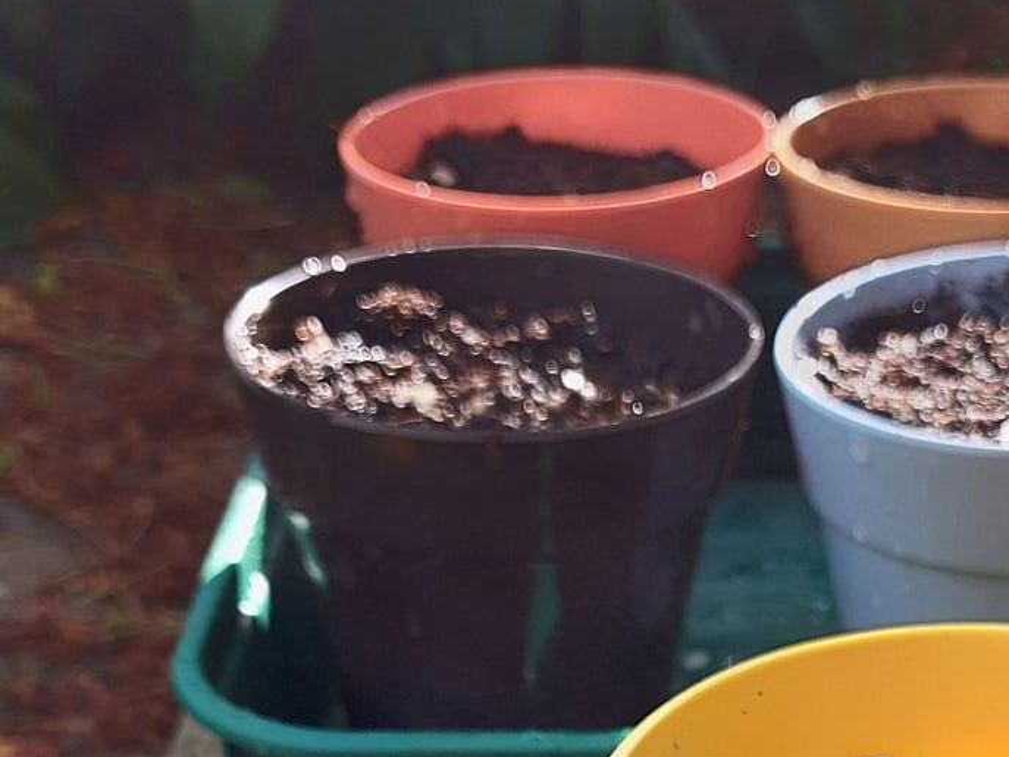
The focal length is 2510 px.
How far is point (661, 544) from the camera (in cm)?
46.3
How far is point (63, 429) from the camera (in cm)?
73.3
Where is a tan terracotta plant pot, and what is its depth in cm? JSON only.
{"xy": [992, 119], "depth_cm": 63.3}
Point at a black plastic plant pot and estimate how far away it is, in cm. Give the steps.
Position in the image: (500, 504)
Edge pixels: (378, 725), (635, 260)
Apparent size = √((635 − 378)² + (725 − 260)²) = 531 px
Real size ≈ 9.7 cm
Distance = focal length × real size / apparent size = 2510 × 9.7 / 531 = 45.9 cm
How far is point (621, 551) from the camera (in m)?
0.455
